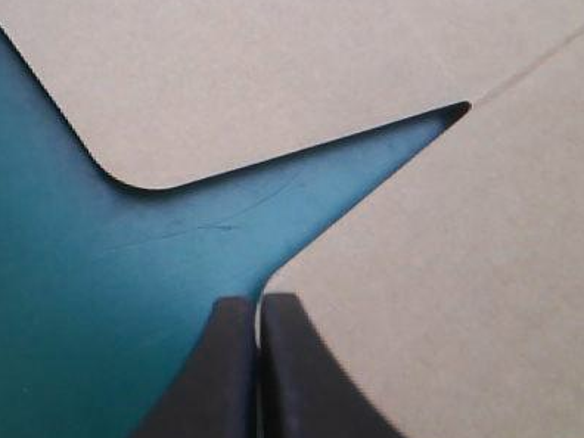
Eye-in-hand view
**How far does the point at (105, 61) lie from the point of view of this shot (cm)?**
20.1 cm or so.

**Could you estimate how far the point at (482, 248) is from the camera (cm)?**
The point at (482, 248) sits about 21.2 cm away.

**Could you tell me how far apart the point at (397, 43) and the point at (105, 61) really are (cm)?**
Looks like 8.7 cm.

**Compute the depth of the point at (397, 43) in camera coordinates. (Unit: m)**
Its depth is about 0.219 m.

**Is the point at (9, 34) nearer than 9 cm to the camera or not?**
no

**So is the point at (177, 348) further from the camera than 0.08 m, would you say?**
yes

